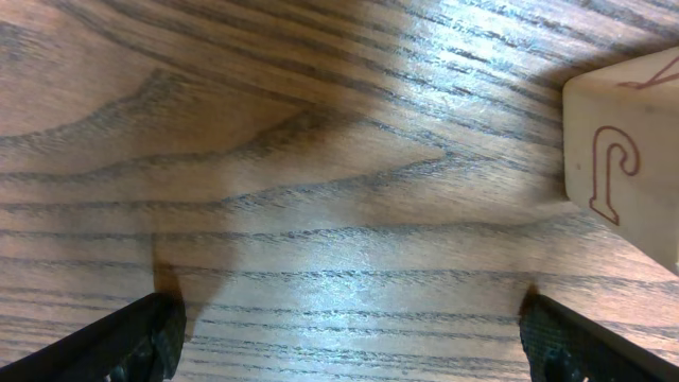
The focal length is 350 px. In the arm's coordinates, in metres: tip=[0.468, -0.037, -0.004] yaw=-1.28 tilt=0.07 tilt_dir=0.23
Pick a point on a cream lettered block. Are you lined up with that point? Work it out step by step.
Cream lettered block: pixel (621, 99)
Where the gripper would land: (337, 311)
Error right in the image ~ 0.047 m
Error up in the image ~ 0.061 m
Image right, in the arm's axes = (cos(yaw), sin(yaw)) = (cos(-1.28), sin(-1.28)) = (0.287, -0.958)
Image up, in the arm's axes = (-sin(yaw), cos(yaw)) = (0.958, 0.287)
Move = error right * image right + error up * image up = 0.047 * (0.287, -0.958) + 0.061 * (0.958, 0.287) = (0.072, -0.028) m
Goal = tip + move = (0.468, -0.037) + (0.072, -0.028) = (0.540, -0.065) m
Distance to move = sqrt(0.072**2 + (-0.028)**2) = 0.077 m
Lined up (within 0.02 m)? 0.077 >= 0.02, so no
